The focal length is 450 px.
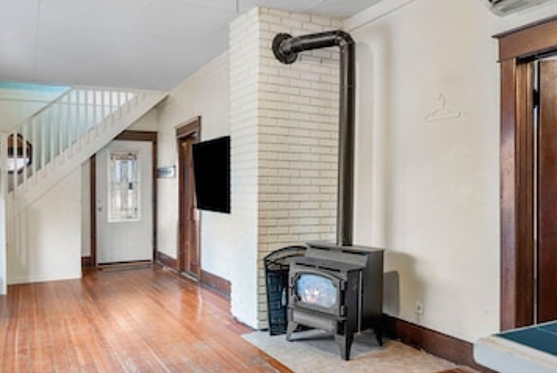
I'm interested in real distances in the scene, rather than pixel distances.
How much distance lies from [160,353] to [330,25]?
332 cm

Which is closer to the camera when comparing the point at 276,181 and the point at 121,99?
the point at 276,181

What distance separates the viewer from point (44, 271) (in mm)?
5974

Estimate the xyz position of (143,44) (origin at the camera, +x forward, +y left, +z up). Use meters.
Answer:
(4.78, 1.50, 1.55)

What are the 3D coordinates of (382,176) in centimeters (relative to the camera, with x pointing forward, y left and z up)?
(399, -88, 9)

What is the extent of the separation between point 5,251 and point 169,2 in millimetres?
3903

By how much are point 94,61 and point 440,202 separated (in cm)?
427

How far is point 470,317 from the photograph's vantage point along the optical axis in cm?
328

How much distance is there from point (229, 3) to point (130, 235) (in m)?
4.85

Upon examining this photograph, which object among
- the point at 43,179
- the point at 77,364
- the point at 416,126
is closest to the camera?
the point at 77,364

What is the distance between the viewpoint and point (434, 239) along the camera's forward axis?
354 cm

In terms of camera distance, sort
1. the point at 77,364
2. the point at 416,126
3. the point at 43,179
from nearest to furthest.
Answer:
1. the point at 77,364
2. the point at 416,126
3. the point at 43,179

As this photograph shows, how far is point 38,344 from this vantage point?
3522 mm

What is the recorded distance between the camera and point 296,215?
4.21m

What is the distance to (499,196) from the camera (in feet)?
10.1

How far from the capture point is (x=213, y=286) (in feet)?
19.0

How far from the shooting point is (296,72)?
4188mm

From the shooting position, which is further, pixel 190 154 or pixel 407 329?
pixel 190 154

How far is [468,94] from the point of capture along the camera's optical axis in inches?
130

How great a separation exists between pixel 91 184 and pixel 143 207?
0.97m

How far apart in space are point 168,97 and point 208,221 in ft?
7.91

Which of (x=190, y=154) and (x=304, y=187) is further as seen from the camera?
(x=190, y=154)

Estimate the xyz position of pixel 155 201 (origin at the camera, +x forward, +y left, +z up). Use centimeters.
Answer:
(762, 218, -26)
